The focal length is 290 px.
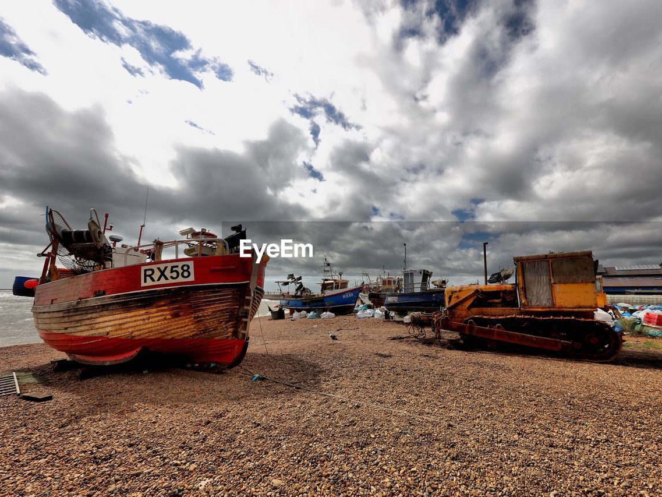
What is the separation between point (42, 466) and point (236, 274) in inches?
178

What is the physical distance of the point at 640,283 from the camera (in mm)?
46865

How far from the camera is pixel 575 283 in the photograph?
29.1 feet

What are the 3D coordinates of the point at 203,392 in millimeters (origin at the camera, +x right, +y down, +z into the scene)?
(-2594, 2948, 5832)

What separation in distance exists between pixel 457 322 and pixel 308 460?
858 cm

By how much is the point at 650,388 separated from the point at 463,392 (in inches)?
158

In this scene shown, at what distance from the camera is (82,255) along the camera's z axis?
8886mm

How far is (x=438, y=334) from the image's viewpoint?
35.5ft

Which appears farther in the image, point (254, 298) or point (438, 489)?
point (254, 298)

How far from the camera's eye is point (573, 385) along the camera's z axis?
239 inches

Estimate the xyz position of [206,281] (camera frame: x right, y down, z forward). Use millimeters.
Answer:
(-3091, 851, 7152)

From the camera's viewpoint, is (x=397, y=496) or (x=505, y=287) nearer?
(x=397, y=496)

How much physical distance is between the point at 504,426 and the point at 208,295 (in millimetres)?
6556

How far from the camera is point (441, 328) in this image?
1078cm

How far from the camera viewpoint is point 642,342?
1169cm

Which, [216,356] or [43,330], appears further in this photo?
[43,330]

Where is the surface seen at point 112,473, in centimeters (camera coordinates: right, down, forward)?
(-247, 255, 325)

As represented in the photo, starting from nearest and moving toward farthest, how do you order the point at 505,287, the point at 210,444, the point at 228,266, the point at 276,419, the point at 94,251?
the point at 210,444
the point at 276,419
the point at 228,266
the point at 94,251
the point at 505,287

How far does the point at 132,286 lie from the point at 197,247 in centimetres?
182

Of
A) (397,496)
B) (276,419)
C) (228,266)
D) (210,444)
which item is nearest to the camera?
(397,496)

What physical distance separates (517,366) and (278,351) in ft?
24.8

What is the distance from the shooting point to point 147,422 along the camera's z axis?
448 cm

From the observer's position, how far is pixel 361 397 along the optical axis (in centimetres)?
544
